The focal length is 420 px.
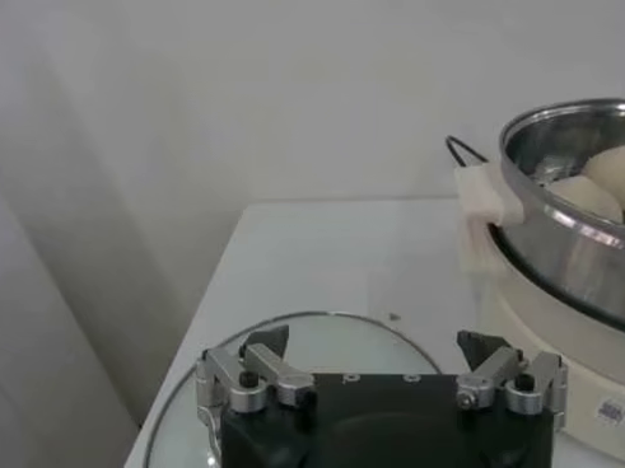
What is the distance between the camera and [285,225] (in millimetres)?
666

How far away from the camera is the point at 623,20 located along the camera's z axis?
52.2 centimetres

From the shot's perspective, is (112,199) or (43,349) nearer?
(43,349)

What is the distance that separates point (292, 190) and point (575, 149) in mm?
435

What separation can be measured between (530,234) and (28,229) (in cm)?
85.7

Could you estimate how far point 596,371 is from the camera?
29.1 centimetres

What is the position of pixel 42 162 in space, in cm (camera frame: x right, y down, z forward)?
(-44.6, -11.9, 73.6)

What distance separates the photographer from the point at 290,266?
58.3 cm

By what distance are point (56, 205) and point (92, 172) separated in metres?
0.108

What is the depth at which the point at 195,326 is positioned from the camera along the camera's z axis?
510 millimetres

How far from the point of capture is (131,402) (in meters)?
1.095

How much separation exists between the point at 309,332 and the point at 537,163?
30.3cm

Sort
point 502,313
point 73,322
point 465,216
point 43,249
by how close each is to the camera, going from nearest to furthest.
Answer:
point 465,216 < point 502,313 < point 73,322 < point 43,249

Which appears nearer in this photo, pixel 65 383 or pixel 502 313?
pixel 502 313

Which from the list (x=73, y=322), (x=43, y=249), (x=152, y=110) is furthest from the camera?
(x=43, y=249)

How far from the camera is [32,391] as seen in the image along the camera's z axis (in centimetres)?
64.8

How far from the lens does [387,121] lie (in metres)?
0.636

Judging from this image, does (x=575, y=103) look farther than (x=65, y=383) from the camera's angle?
No

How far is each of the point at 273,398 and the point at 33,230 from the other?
32.76 inches

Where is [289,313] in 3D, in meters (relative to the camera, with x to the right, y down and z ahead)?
(-0.026, 0.095, 0.509)

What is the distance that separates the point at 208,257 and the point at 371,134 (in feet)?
1.265

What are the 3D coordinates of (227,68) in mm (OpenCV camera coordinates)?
(-122, -240, 620)

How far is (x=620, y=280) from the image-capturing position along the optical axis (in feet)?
0.786
